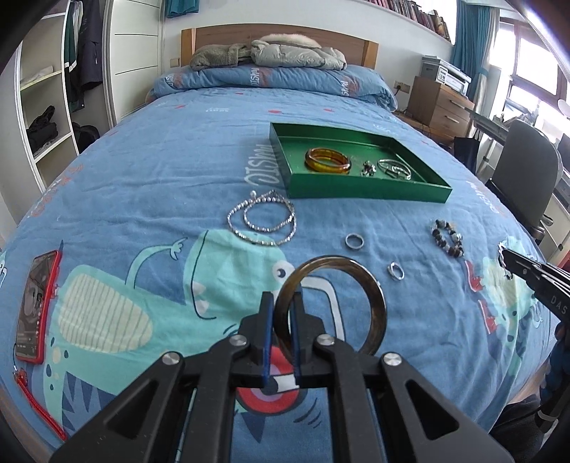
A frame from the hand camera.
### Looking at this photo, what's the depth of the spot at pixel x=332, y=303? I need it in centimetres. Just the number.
18

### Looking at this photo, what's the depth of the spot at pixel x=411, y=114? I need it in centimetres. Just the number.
147

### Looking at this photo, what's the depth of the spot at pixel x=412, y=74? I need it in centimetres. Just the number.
129

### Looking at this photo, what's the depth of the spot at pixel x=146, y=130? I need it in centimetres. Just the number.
46

